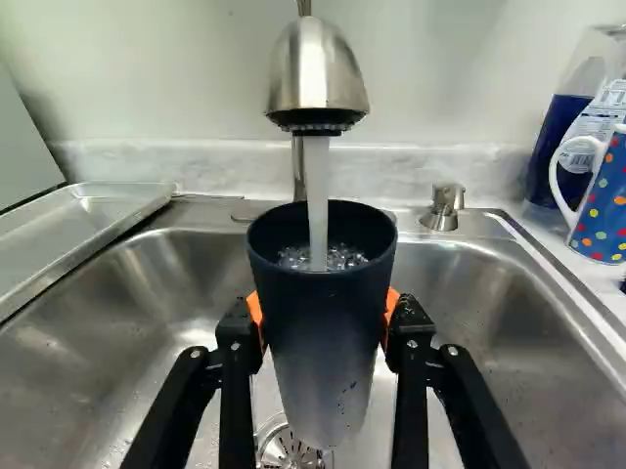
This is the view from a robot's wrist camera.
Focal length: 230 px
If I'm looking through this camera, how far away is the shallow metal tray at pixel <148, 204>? 36.6 centimeters
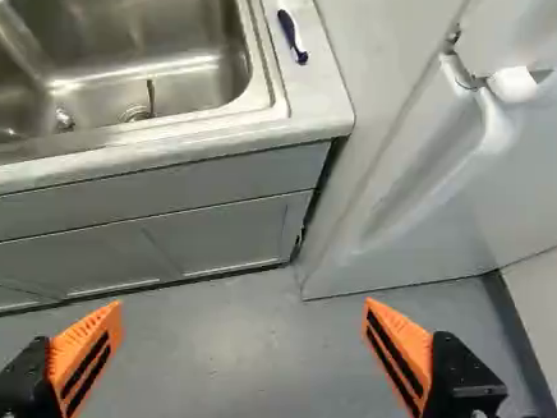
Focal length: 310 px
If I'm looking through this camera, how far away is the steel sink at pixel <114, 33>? 72.1 centimeters
